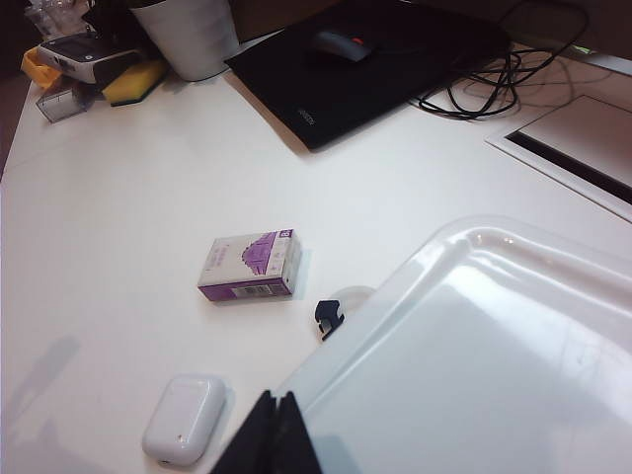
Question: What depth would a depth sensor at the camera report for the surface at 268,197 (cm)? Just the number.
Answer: 46.2

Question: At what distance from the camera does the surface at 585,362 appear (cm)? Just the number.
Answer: 24.7

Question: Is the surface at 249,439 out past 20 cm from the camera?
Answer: No

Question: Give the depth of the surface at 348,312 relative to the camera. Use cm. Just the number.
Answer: 31.4

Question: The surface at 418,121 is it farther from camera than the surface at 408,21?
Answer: No

